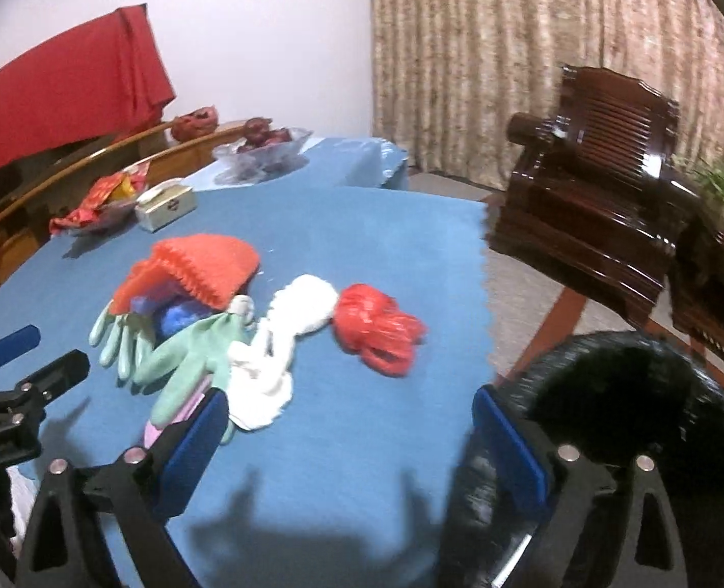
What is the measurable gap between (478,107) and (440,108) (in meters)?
0.306

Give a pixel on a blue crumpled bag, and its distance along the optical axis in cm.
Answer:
[178,318], 27.7 cm

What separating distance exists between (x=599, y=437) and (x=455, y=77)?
2318mm

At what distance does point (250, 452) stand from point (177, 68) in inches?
77.34

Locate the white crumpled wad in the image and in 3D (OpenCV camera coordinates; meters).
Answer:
(279,356), at (-0.061, 0.047, 0.226)

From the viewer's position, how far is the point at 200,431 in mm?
80

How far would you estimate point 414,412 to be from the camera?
8.89 inches

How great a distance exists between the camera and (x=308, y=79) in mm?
1852

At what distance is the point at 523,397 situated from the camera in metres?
0.193

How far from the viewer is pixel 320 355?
10.83 inches

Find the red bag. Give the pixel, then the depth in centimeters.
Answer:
(376, 331), 25.3 centimeters

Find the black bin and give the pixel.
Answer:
[657,412]

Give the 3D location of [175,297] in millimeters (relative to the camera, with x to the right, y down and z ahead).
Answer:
(-190, 3, 280)

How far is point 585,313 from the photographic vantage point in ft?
3.275

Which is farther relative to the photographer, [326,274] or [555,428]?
[326,274]

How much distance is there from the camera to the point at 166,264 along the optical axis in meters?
0.244

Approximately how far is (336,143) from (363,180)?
0.948ft

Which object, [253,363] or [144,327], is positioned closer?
[253,363]

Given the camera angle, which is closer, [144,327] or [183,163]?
[144,327]

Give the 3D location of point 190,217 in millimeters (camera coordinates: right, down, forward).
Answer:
(-358, -164, 573)

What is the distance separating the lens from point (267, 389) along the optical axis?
21.1 cm
